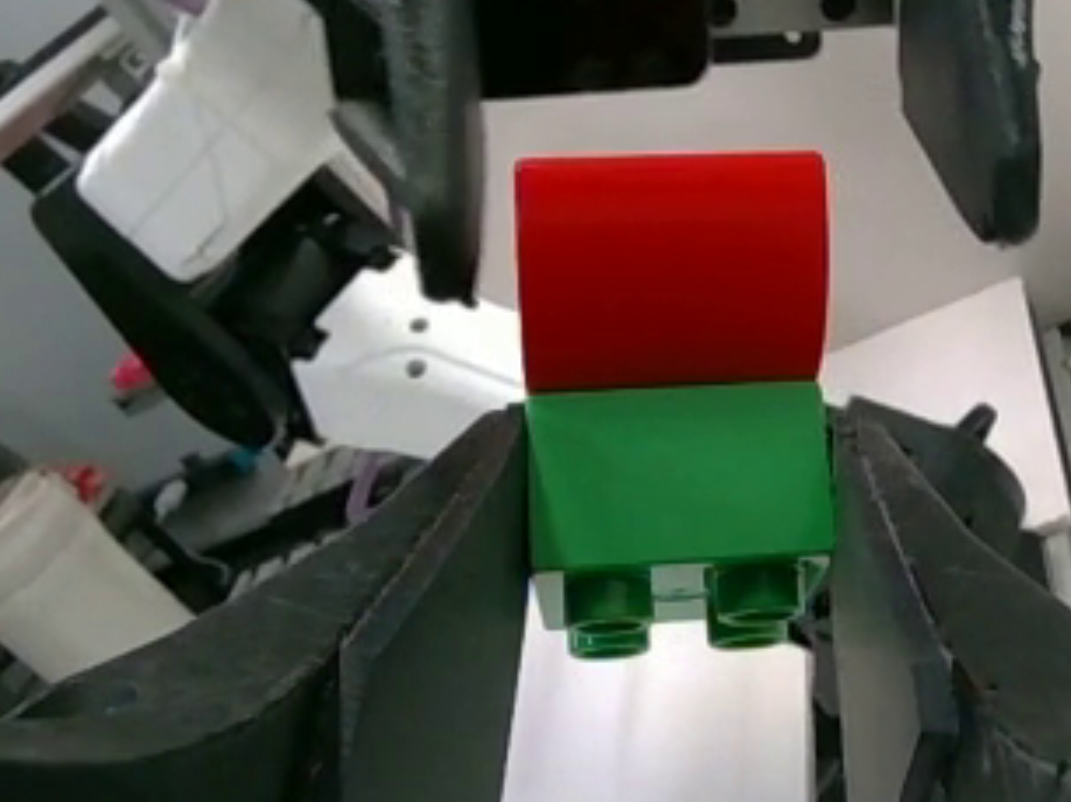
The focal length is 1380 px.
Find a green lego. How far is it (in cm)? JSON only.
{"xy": [684, 502], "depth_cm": 13.7}
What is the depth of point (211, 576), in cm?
254.9
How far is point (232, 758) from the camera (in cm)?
6.3
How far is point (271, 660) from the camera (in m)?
0.08
